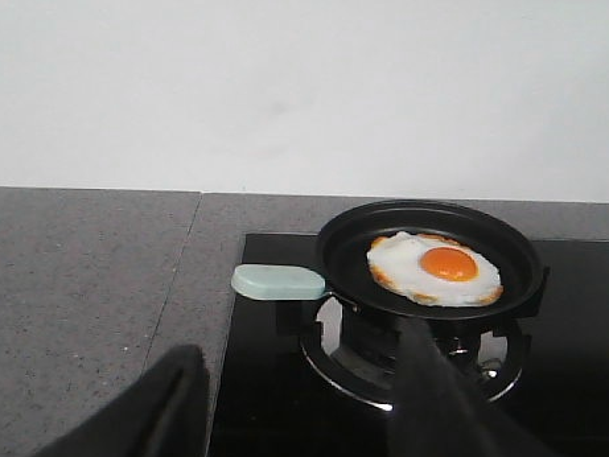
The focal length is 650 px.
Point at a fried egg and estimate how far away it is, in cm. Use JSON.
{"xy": [432, 270], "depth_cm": 47.8}
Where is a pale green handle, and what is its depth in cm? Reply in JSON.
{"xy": [252, 280], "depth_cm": 39.2}
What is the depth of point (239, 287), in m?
0.392
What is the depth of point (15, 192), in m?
0.748
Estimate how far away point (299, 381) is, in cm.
48.5
